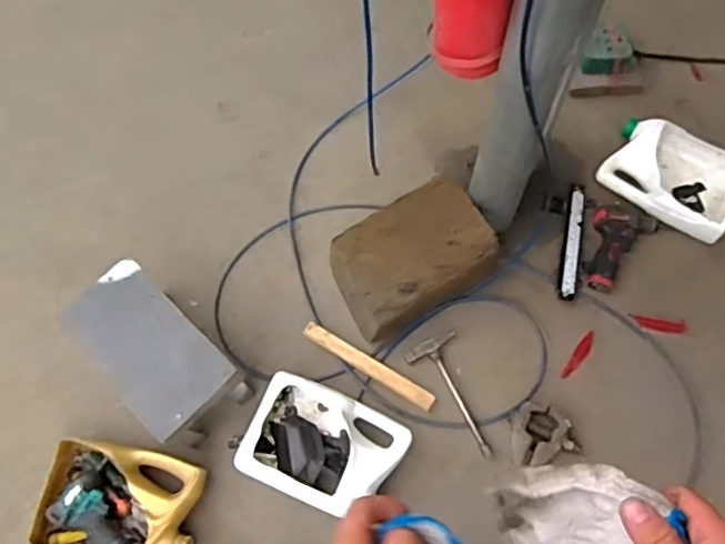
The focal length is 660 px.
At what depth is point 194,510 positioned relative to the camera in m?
1.288

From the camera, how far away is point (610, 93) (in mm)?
1670

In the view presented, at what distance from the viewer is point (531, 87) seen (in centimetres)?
102.0

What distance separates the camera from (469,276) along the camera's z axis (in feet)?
4.508

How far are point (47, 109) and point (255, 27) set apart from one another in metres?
0.548

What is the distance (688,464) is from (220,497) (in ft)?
3.077

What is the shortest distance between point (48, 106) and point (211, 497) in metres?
1.015

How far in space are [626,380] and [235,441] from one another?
2.682ft

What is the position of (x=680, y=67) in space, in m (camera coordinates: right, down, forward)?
(0.802, -0.518, 1.676)

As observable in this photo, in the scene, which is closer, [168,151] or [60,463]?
[60,463]

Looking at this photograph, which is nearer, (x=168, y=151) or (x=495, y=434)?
(x=495, y=434)

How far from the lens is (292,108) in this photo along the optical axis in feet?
5.326

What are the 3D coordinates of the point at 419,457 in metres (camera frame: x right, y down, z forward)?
(0.114, 0.375, 1.339)

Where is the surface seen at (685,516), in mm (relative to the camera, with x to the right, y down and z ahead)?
(203, 154, 416)

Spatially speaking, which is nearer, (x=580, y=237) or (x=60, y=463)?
(x=60, y=463)

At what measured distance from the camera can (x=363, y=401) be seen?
1.379 metres

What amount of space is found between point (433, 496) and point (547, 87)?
79.7 centimetres

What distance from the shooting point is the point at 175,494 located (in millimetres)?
1274

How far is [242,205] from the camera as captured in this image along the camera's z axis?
5.197 ft

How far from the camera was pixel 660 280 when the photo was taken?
146.3 cm

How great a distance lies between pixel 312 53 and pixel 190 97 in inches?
12.67

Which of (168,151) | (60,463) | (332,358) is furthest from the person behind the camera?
(168,151)

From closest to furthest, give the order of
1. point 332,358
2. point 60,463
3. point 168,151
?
point 60,463 → point 332,358 → point 168,151
